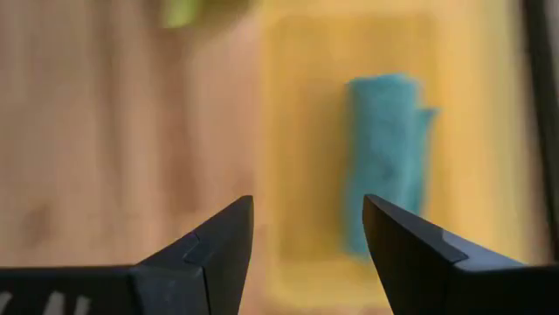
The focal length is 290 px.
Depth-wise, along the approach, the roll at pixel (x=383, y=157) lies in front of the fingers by 4.9 in.
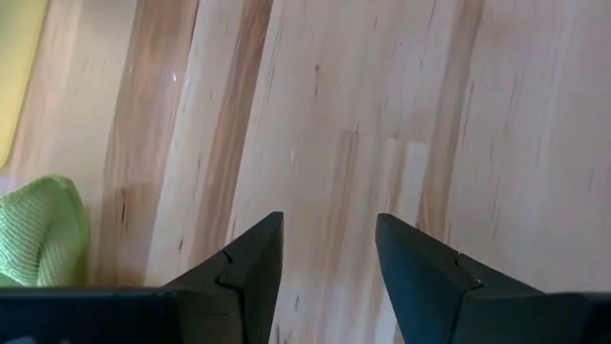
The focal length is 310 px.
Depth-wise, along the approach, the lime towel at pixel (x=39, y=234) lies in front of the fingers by 1.6 in.
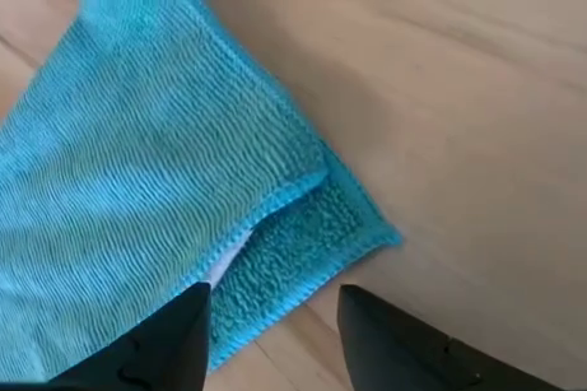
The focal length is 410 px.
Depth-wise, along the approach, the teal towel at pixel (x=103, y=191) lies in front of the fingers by 2.2 in.
